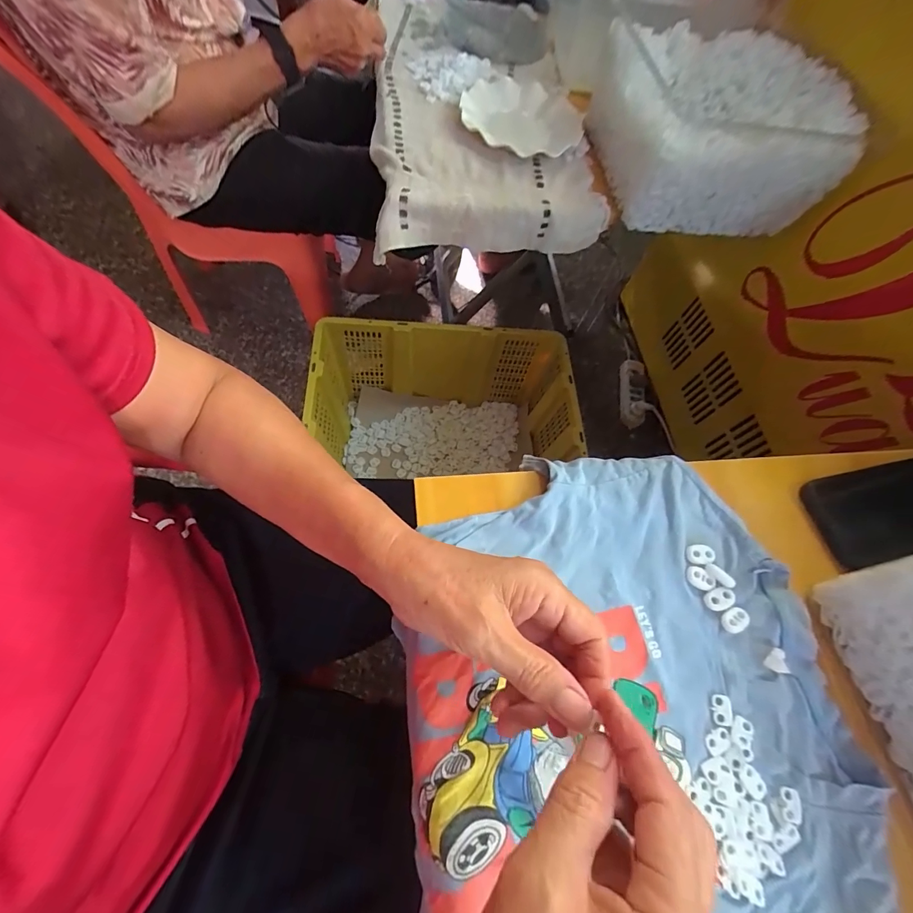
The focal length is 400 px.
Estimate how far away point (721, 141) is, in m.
0.523
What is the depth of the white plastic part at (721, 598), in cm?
30.9
